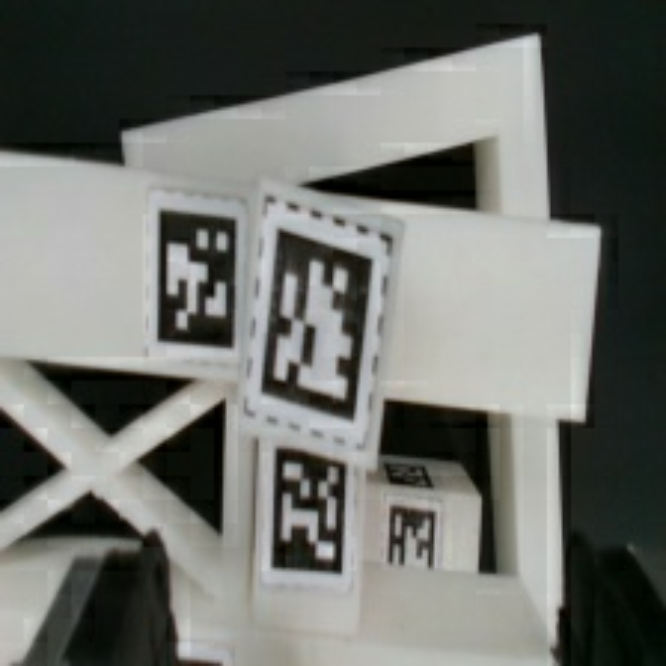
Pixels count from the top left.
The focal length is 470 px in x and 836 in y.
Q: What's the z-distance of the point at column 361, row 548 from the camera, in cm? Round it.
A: 13
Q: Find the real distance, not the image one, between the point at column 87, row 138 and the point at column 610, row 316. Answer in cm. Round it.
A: 25
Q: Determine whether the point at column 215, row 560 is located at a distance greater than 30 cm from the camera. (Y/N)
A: N.
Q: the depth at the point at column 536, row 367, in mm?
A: 127
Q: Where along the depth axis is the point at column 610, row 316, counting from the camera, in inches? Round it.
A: 9
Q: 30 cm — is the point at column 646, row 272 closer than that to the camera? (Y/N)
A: Y.
